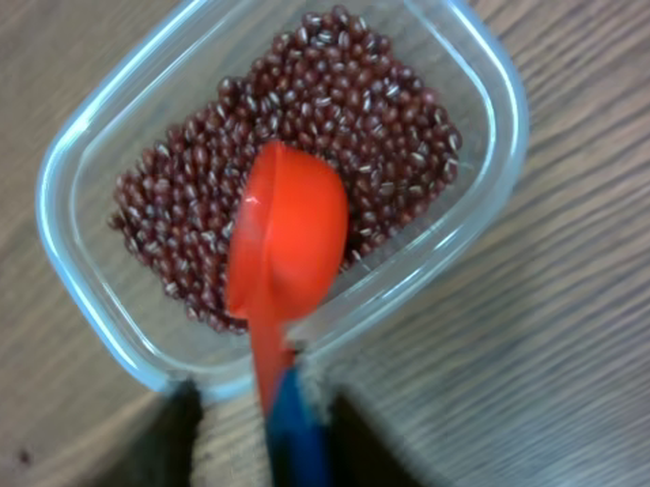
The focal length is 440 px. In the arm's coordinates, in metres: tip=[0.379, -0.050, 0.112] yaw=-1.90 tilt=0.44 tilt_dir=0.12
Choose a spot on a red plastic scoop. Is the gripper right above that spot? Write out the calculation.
Red plastic scoop: at (290, 259)
Where the gripper would land: (321, 307)
Error right in the picture ~ -0.001 m
Error up in the picture ~ 0.029 m
Picture right, in the arm's axes = (cos(yaw), sin(yaw)) = (cos(-1.90), sin(-1.90)) = (-0.323, -0.946)
Picture up, in the arm's axes = (-sin(yaw), cos(yaw)) = (0.946, -0.323)
Move = error right * picture right + error up * picture up = -0.001 * (-0.323, -0.946) + 0.029 * (0.946, -0.323) = (0.028, -0.008) m
Goal = tip + move = (0.379, -0.050) + (0.028, -0.008) = (0.407, -0.058) m
Length of the move = sqrt(0.028**2 + (-0.008)**2) = 0.029 m
Lined up (within 0.02 m)? 0.029 >= 0.02, so no
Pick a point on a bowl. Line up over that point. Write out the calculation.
Bowl: at (214, 34)
Where the gripper would land: (321, 307)
Error right in the picture ~ -0.033 m
Error up in the picture ~ 0.107 m
Picture right, in the arm's axes = (cos(yaw), sin(yaw)) = (cos(-1.90), sin(-1.90)) = (-0.323, -0.946)
Picture up, in the arm's axes = (-sin(yaw), cos(yaw)) = (0.946, -0.323)
Move = error right * picture right + error up * picture up = -0.033 * (-0.323, -0.946) + 0.107 * (0.946, -0.323) = (0.112, -0.003) m
Goal = tip + move = (0.379, -0.050) + (0.112, -0.003) = (0.491, -0.053) m
Length of the move = sqrt(0.112**2 + (-0.003)**2) = 0.112 m
Lined up already (within 0.02 m)? 0.112 >= 0.02, so no
